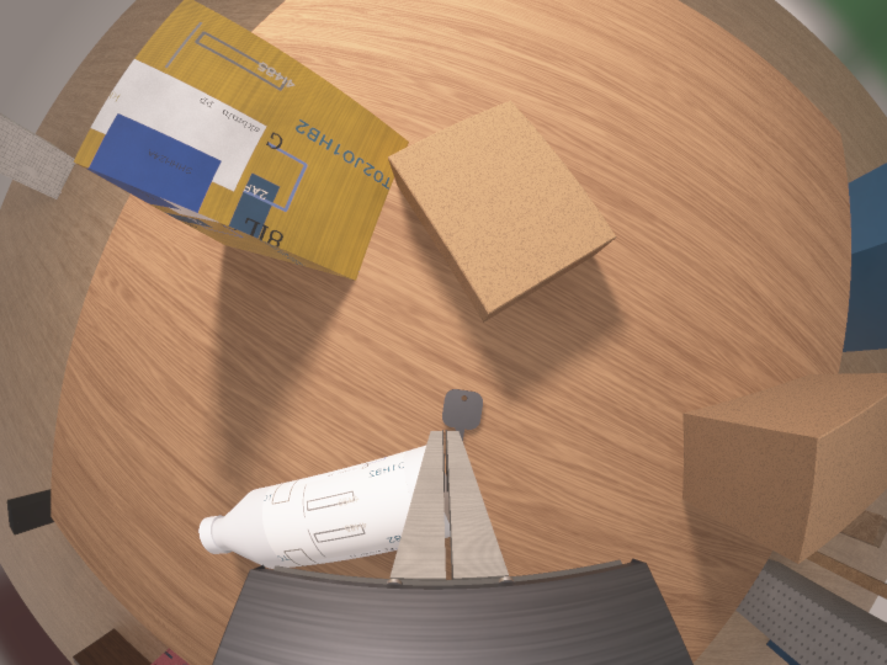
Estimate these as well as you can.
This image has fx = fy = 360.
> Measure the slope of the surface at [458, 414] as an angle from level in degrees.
0 deg.
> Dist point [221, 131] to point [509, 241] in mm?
184 millimetres.
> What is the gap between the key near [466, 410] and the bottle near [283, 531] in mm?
6 millimetres.
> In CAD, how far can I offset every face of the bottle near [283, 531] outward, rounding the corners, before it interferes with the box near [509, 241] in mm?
85 millimetres.
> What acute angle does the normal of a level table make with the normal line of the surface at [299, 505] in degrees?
40 deg.
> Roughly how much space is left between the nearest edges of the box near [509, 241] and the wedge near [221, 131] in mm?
5 millimetres.
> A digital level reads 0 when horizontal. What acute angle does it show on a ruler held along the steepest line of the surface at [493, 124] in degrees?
0 deg.
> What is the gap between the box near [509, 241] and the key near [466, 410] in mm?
47 millimetres.
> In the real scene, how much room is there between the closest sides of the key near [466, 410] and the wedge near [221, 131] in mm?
101 millimetres.
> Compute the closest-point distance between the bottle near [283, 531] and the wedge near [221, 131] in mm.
122 millimetres.
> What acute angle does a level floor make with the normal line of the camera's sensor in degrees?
85 deg.
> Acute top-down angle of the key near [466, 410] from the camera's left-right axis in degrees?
82 deg.
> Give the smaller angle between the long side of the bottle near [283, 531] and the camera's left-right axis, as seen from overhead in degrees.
19 deg.
